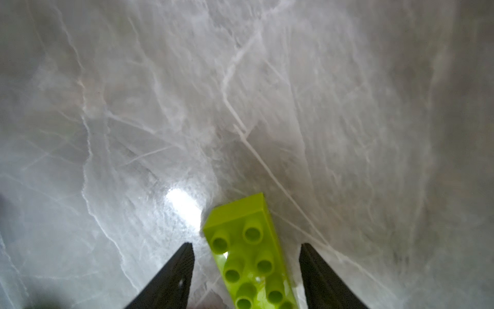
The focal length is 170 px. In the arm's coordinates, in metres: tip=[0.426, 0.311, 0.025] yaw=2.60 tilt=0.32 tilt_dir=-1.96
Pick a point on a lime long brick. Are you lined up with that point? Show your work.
Lime long brick: pixel (248, 256)
Going straight down, the gripper lands at: (247, 253)
Offset right in the image ≈ 0.001 m
Offset up in the image ≈ 0.008 m
Image right, in the arm's axes = (cos(yaw), sin(yaw)) = (cos(2.60), sin(2.60)) = (-0.857, 0.516)
Image up, in the arm's axes = (-sin(yaw), cos(yaw)) = (-0.516, -0.857)
Move = offset right · image right + offset up · image up = 0.001 · (-0.857, 0.516) + 0.008 · (-0.516, -0.857) = (-0.005, -0.006) m
Goal = tip + move = (0.426, 0.311) + (-0.005, -0.006) = (0.421, 0.305) m
Distance to move = √((-0.005)² + (-0.006)²) = 0.008 m
Lined up (within 0.02 m)? 0.008 < 0.02, so yes
